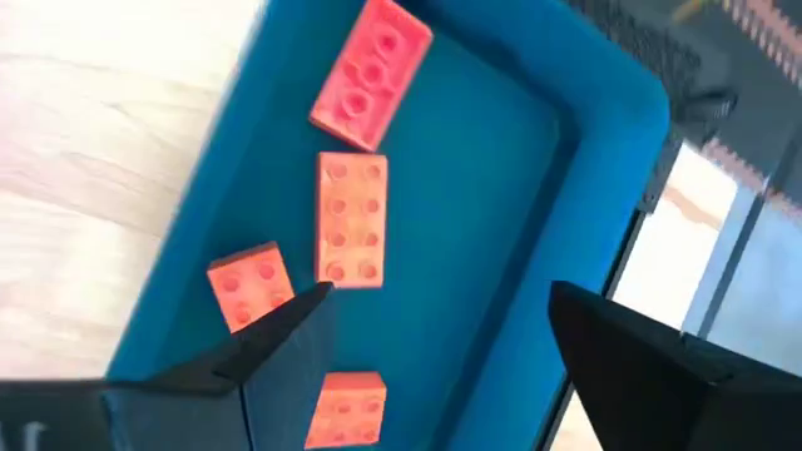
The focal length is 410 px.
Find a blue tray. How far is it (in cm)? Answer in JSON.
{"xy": [521, 143], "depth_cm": 23.8}
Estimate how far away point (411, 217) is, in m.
0.222
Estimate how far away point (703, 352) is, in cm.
6.5
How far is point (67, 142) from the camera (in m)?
0.164
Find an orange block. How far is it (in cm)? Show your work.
Pixel: (248, 277)
Opposite edges: (218, 299), (286, 273)
Apparent span = √((286 − 218)² + (299 − 273)²) = 73 px
Real span ≈ 3.0 cm
Distance from the camera = focal length × real span / apparent span = 410 × 3.0 / 73 = 16.8 cm
